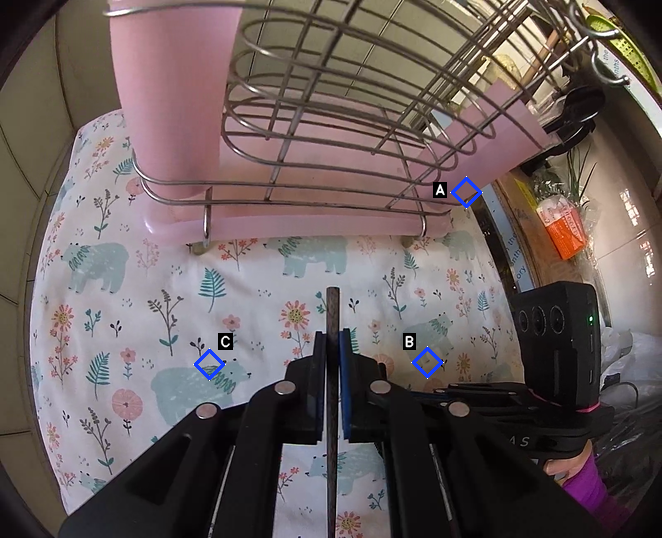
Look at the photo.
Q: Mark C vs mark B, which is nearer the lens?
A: mark C
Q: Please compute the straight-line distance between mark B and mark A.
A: 148 millimetres
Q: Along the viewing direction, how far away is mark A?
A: 186 millimetres
